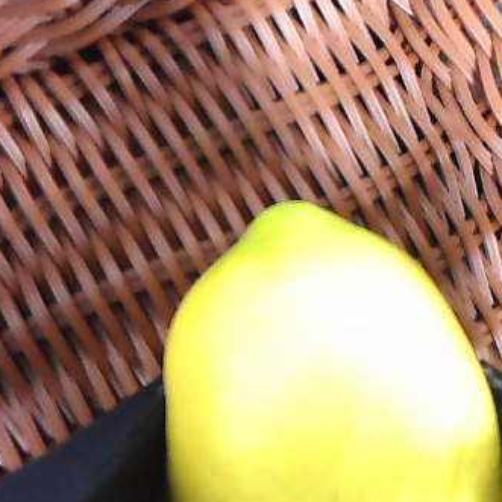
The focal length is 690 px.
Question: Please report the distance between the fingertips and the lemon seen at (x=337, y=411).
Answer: 1.6in.

